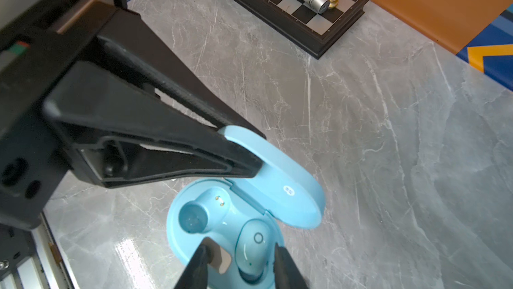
Q: With 4 cm more along my pointing direction, would I still be short of the open pale blue case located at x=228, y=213?
A: Nope
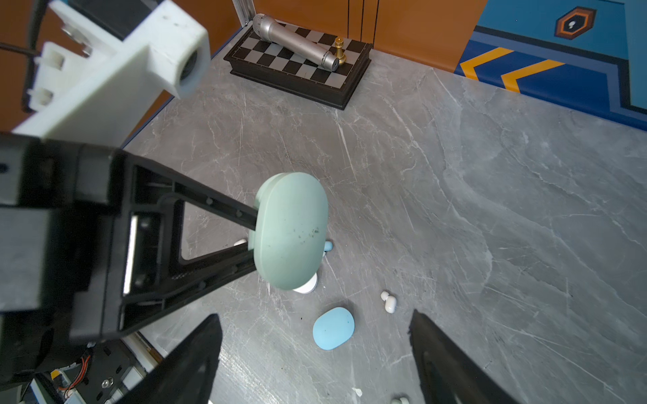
Q: With 2 cm more along my pointing direction, would I still be short of the mint green charging case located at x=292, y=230?
A: Yep
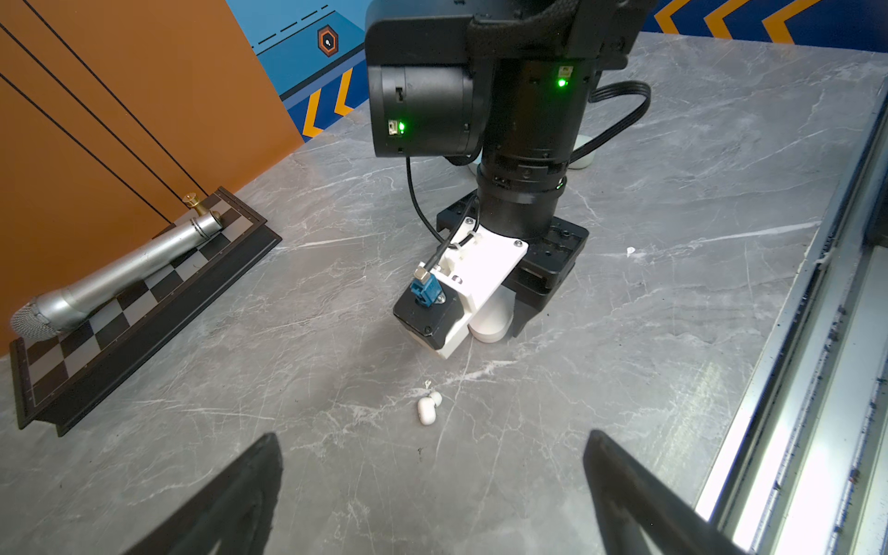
Q: With 8 cm more along my pointing direction, would I still be short of the closed white oval charging case located at x=490, y=322?
A: Yep
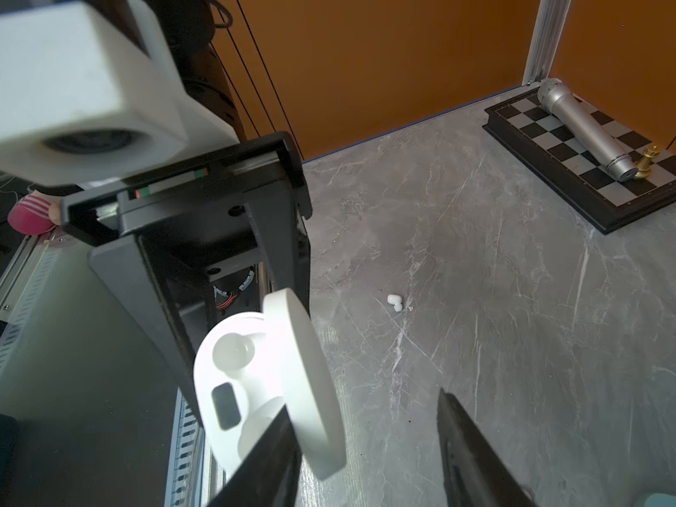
Q: With 65 cm more along my pointing direction, would I still be short of the white earbud located at x=395, y=301?
A: Nope
